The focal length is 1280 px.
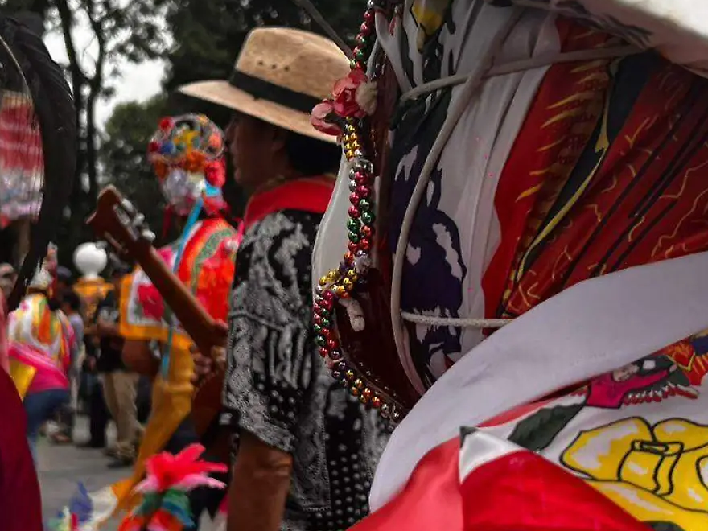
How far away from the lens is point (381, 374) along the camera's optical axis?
1.36 m

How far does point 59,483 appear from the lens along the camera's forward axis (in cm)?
1053

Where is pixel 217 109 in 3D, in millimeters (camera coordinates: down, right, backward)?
(-2002, -1744, -16373)

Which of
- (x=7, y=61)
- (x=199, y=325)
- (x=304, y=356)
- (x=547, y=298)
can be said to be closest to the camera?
(x=547, y=298)

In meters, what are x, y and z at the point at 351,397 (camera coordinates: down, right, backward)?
(0.30, 0.00, -2.91)

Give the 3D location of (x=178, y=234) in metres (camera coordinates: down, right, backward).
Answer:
(-0.15, -0.85, -6.23)

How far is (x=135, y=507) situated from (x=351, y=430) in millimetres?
621

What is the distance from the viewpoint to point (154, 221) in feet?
74.4

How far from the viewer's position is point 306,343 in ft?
9.50

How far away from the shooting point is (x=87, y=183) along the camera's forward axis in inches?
925

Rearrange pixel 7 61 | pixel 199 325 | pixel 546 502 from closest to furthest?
1. pixel 546 502
2. pixel 7 61
3. pixel 199 325

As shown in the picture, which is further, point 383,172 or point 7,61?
point 7,61

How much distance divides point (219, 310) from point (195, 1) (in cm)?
213

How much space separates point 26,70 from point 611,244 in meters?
1.09

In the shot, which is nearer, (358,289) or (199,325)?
(358,289)

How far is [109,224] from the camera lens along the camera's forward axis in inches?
146

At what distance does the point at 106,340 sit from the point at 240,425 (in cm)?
1013

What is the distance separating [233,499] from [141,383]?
35.7ft

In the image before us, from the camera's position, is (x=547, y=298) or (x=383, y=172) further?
(x=383, y=172)

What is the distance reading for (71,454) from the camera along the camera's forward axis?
526 inches

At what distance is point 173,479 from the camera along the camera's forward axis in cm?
315

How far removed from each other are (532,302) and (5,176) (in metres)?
1.08

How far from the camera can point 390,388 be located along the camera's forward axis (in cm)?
138
